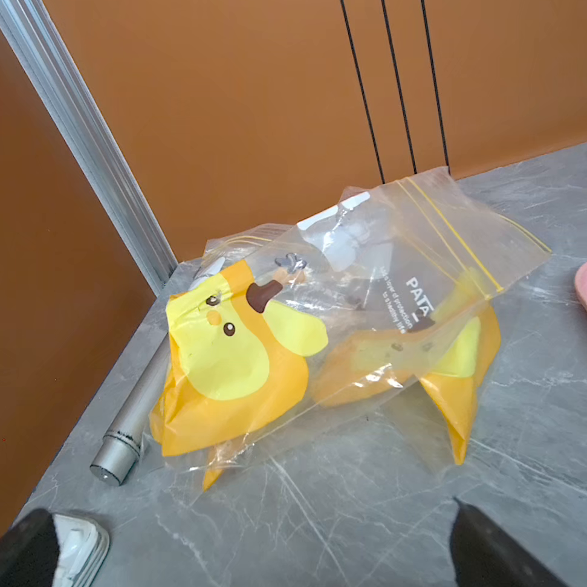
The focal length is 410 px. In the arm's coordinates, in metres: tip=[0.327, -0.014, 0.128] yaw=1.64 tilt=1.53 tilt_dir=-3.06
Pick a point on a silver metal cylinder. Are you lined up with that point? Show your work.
Silver metal cylinder: pixel (127, 425)
Where the gripper would land if lowered straight down: below the picture
Offset right in the picture ≈ -0.131 m
Offset up in the picture ≈ 0.157 m
Picture right, in the arm's axes = (cos(yaw), sin(yaw)) = (cos(1.64), sin(1.64)) = (-0.069, 0.998)
Picture up, in the arm's axes = (-sin(yaw), cos(yaw)) = (-0.998, -0.069)
Move = offset right · picture right + offset up · picture up = -0.131 · (-0.069, 0.998) + 0.157 · (-0.998, -0.069) = (-0.148, -0.142) m
New position = tip + move = (0.327, -0.014) + (-0.148, -0.142) = (0.179, -0.156) m
Distance to move = √((-0.148)² + (-0.142)²) = 0.205 m
Lined up (within 0.02 m)? 0.205 ≥ 0.02, so no
